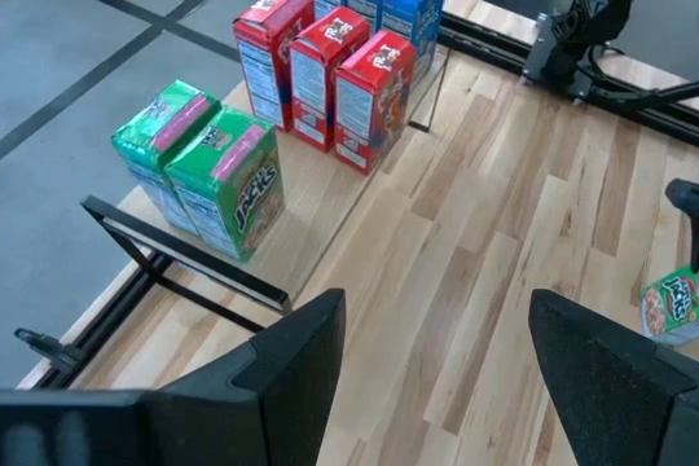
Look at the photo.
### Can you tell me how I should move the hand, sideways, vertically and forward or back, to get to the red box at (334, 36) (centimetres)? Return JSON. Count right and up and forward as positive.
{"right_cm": -7.3, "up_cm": 9.5, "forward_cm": 30.4}

